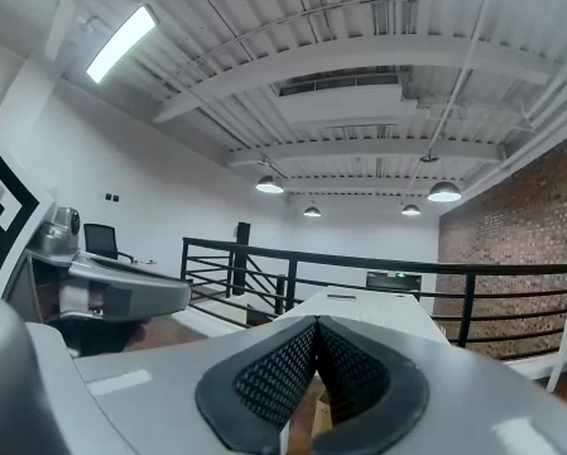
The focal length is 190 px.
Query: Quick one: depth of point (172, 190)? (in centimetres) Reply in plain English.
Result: Point (172, 190) appears at a camera distance of 341.8 centimetres.
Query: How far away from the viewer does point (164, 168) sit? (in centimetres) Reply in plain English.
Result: Point (164, 168) appears at a camera distance of 321.6 centimetres.
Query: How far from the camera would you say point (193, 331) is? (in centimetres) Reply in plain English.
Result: The z-distance from the camera to point (193, 331) is 195.5 centimetres.
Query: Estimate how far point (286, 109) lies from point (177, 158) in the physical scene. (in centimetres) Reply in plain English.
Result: The straight-line distance between point (177, 158) and point (286, 109) is 237.9 centimetres.
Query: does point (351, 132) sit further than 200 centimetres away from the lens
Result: yep
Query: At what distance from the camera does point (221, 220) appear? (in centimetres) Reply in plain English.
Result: The range from the camera to point (221, 220) is 456.3 centimetres.
